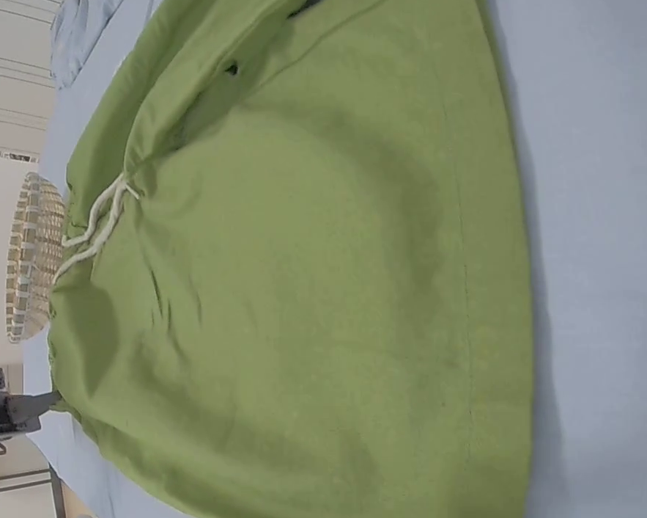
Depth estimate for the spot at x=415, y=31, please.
0.15 metres

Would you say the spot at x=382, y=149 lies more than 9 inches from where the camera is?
no

